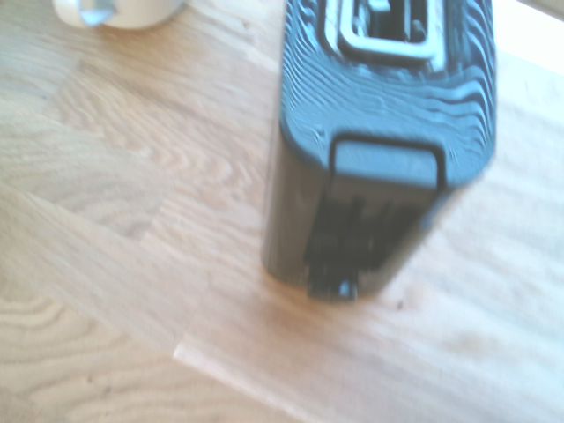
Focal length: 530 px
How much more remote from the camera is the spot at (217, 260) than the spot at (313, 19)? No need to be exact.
Roughly 12 centimetres.
